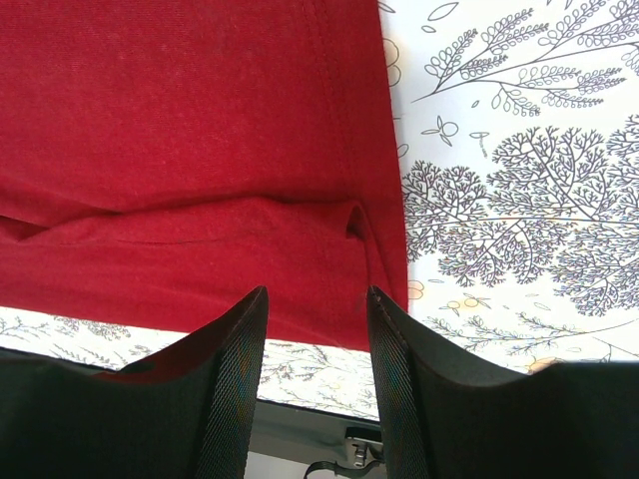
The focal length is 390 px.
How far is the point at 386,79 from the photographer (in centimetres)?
13.8

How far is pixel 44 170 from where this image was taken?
0.672ft

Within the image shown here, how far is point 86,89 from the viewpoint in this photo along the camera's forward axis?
6.70 inches

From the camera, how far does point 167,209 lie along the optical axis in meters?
0.199

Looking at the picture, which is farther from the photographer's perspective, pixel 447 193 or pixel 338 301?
pixel 338 301

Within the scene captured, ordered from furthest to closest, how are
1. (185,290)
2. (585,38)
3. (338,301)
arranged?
(185,290) → (338,301) → (585,38)

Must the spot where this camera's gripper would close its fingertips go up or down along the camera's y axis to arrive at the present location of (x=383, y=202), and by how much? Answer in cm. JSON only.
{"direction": "up", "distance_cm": 3.7}

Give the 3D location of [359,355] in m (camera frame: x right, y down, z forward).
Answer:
(0.026, 0.074, 0.259)

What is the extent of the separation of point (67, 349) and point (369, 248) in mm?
338

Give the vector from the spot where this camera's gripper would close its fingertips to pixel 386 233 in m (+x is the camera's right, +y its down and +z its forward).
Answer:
(0.033, -0.024, 0.034)

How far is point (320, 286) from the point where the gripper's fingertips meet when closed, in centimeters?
6.6

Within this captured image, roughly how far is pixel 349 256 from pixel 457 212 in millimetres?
55

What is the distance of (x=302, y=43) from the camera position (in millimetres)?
137

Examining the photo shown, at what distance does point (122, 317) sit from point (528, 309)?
0.843 feet

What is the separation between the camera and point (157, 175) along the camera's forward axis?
0.190 meters

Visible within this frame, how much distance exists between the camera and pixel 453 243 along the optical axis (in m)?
0.181

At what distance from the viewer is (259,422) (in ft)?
1.236

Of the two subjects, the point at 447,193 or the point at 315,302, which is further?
the point at 315,302

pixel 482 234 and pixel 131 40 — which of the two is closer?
pixel 131 40

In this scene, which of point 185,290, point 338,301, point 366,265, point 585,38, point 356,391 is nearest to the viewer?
point 585,38

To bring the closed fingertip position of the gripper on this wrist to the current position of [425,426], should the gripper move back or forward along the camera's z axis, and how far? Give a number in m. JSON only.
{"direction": "back", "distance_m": 0.084}

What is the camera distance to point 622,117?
5.08 inches

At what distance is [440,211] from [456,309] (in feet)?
0.216

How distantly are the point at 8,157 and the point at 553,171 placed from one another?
0.260 m

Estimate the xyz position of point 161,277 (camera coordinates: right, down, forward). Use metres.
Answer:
(-0.099, 0.021, 0.245)

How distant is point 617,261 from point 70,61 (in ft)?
0.810

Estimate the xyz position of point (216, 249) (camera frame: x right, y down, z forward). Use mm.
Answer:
(-57, 3, 215)
